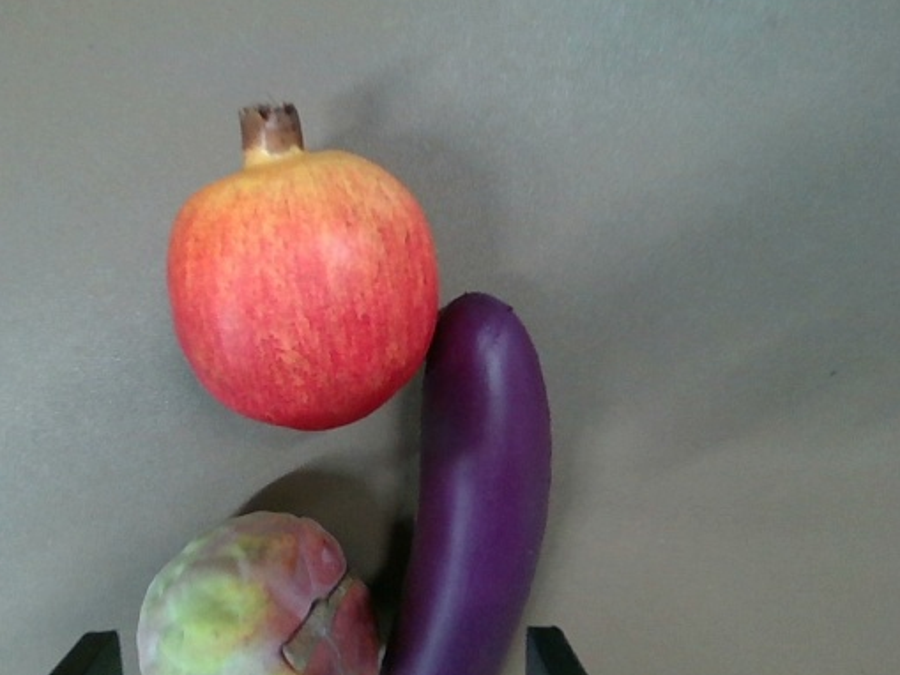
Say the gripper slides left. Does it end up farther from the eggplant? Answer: Yes
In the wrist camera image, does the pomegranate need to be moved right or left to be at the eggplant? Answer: Right
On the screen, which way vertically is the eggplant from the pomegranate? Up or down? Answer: Down
